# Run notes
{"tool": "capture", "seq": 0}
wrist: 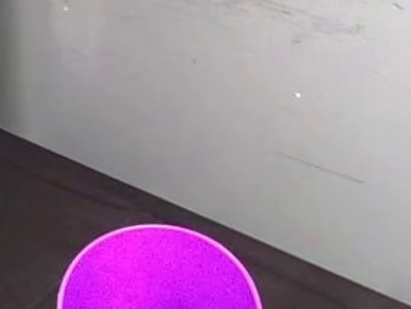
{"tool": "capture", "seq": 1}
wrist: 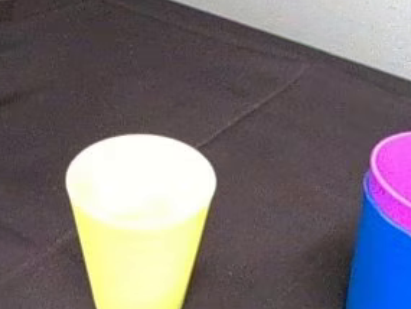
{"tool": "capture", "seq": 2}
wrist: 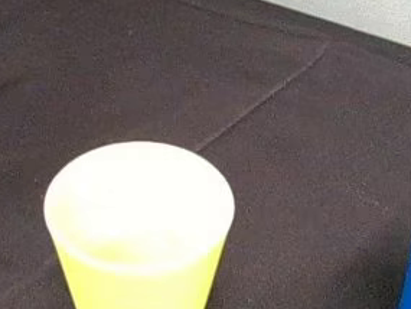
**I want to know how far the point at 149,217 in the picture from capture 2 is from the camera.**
22.4 cm

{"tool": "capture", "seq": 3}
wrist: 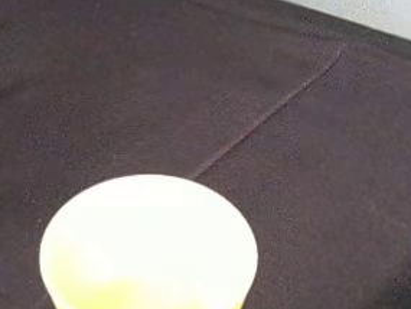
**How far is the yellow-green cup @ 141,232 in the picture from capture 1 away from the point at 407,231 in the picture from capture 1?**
10.1 cm

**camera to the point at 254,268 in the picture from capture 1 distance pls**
32.0 cm

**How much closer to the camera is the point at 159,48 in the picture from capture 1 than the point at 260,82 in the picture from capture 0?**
24.2 cm

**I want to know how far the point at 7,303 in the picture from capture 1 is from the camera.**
28.0 cm

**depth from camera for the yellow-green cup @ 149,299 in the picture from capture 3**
20.1 cm

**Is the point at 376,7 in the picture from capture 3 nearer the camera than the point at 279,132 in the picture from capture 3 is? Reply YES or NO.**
NO

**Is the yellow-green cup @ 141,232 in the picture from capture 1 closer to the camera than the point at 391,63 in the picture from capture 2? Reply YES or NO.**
YES

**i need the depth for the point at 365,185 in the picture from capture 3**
32.1 cm

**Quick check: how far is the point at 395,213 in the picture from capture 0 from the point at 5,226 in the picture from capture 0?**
48.6 cm

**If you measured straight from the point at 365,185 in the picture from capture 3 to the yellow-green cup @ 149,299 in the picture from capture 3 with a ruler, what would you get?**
16.3 cm

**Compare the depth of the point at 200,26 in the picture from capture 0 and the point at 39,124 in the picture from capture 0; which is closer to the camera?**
the point at 200,26 in the picture from capture 0

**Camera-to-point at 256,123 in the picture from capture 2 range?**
37.7 cm

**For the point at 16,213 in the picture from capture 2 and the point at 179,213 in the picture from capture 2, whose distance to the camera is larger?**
the point at 16,213 in the picture from capture 2

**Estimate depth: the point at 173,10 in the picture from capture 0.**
80.2 cm

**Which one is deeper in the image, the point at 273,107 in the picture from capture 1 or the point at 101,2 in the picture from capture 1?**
the point at 101,2 in the picture from capture 1

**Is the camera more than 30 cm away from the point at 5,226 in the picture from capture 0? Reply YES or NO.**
YES

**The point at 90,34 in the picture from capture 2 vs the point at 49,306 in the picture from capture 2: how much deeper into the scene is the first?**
21.4 cm

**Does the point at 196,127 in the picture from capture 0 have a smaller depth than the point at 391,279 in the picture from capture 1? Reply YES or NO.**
NO

